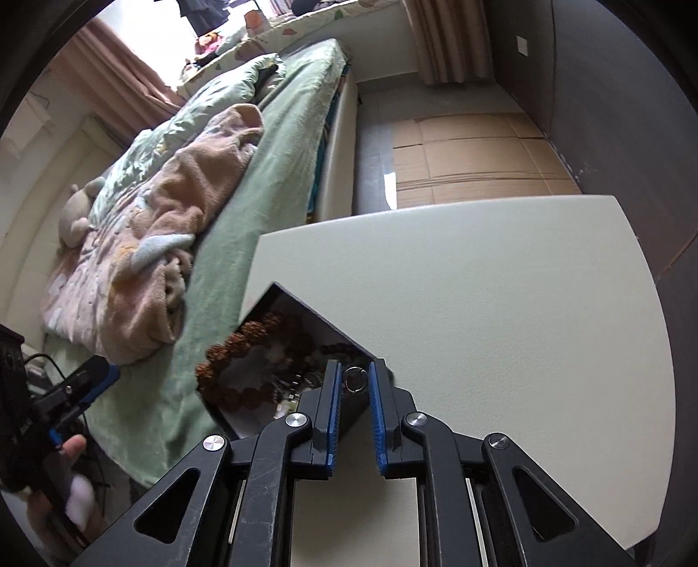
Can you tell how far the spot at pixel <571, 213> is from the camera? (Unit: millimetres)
196 mm
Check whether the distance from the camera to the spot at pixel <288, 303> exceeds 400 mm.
No
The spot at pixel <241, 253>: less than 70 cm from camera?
Yes
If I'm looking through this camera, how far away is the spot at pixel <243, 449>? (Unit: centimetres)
7.0 cm
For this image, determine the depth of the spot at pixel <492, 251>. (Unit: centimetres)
21.6 cm
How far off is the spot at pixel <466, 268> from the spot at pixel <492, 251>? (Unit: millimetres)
31 mm
